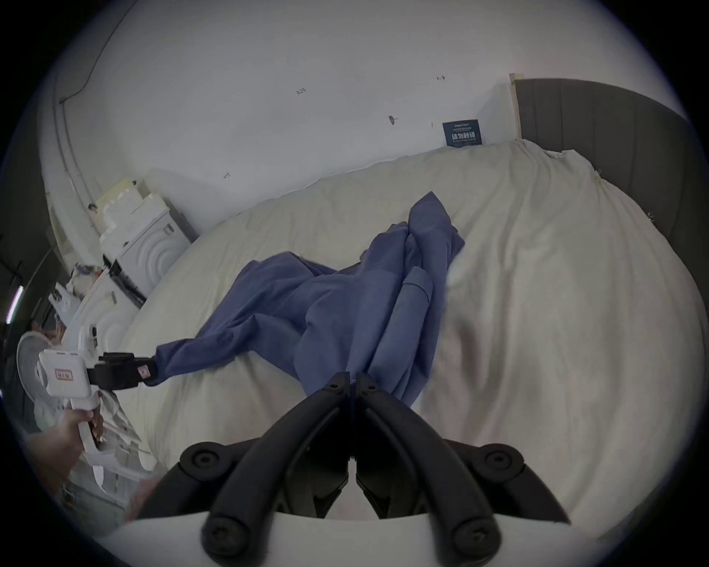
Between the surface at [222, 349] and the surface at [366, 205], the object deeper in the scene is the surface at [366, 205].
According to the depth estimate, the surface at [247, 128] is 31.9 inches from the camera.
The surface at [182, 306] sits 19.9 inches from the camera.
